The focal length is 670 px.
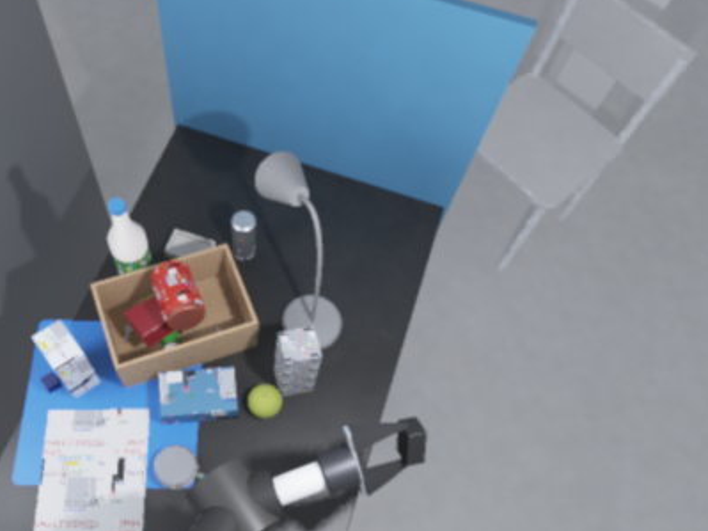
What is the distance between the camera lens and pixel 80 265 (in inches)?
85.58

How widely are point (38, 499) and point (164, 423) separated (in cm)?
28.7

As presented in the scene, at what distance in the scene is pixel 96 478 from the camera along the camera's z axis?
1268 mm

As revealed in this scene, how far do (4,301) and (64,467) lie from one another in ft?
2.24

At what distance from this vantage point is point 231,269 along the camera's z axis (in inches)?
56.59

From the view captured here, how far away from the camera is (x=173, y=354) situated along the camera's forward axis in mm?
1318

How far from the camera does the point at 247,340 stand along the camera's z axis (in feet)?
4.64

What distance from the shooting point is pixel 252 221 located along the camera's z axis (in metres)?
1.46

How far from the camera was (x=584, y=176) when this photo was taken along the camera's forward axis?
7.659ft

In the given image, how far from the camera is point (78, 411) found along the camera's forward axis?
4.360 ft

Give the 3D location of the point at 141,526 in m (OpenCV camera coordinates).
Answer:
(-0.416, 0.511, 1.237)

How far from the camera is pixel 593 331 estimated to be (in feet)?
8.49

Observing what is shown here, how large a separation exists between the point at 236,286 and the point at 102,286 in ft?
0.94

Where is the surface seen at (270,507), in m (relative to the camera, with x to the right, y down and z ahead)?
(-0.121, 0.352, 0.945)

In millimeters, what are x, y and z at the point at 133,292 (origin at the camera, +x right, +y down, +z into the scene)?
(-485, 56, 1432)
